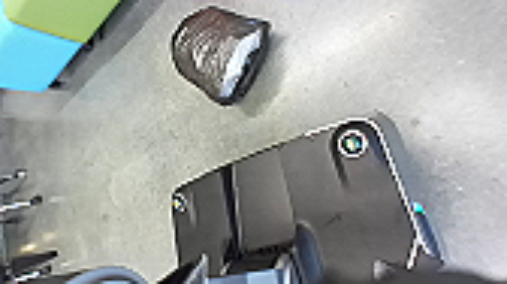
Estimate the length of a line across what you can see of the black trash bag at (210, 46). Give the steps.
True size ~ 30.5 cm
Endpoints: (180, 31), (258, 70)
Size in pixels = sqrt((258 - 180)**2 + (70 - 31)**2) = 87 px
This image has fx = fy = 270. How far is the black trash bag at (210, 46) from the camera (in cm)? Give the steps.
Depth = focal length * true size / size in pixels = 270 * 30.5 / 87 = 94.7 cm
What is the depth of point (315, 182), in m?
0.589
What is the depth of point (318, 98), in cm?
88.7
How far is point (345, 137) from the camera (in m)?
0.550
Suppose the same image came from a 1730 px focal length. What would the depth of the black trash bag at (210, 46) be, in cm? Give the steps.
Depth = focal length * true size / size in pixels = 1730 * 30.5 / 87 = 606.5 cm
